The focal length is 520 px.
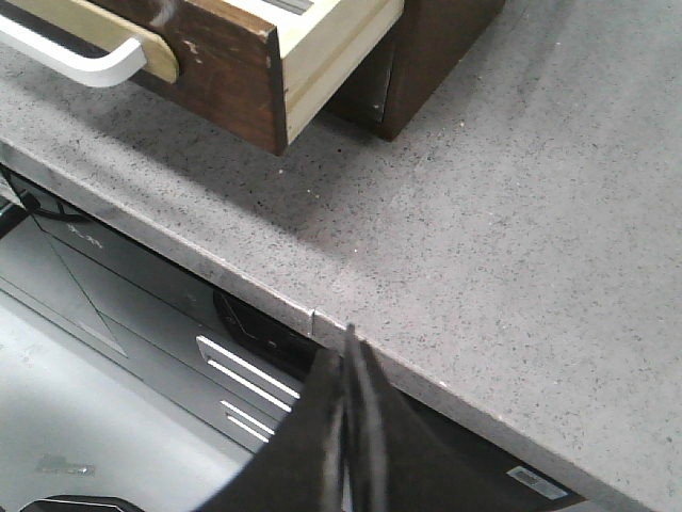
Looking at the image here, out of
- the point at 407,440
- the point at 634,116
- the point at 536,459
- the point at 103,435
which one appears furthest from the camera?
the point at 103,435

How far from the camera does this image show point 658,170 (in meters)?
0.455

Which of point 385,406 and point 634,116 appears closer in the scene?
point 385,406

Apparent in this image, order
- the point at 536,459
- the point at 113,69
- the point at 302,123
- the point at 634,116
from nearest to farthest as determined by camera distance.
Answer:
the point at 113,69, the point at 302,123, the point at 536,459, the point at 634,116

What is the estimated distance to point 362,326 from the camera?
1.158ft

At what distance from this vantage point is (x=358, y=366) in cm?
10.1

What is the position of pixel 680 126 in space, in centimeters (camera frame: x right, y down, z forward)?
(31.7, -10.8, 48.9)

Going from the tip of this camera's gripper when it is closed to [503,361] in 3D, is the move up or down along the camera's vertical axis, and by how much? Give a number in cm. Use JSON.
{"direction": "down", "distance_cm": 4.5}

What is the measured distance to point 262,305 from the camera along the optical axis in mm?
390

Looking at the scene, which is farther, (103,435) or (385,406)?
(103,435)

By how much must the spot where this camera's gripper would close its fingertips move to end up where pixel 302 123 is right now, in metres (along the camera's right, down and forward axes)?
(-0.023, -0.099, 0.176)

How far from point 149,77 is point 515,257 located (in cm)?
27.7

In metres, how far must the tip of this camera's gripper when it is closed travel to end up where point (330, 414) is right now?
0.032

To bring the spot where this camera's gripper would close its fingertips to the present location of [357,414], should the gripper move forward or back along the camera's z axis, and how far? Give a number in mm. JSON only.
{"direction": "back", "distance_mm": 29}

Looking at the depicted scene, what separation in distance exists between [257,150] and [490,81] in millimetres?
238

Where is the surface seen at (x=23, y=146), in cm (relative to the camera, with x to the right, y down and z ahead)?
(-24.8, -7.6, 41.7)

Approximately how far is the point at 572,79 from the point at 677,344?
27.5cm

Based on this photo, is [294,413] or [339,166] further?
[339,166]

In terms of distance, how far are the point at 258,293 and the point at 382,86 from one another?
184 mm

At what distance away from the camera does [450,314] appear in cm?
36.3

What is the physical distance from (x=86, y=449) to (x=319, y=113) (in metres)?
1.007

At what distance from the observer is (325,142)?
0.443 m

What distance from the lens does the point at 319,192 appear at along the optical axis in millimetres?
413

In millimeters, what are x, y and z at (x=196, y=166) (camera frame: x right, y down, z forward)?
(-112, -61, 418)

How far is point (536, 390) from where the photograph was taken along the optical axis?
0.337 meters

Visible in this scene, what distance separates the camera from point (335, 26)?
10.65 inches

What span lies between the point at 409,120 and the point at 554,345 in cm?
22.1
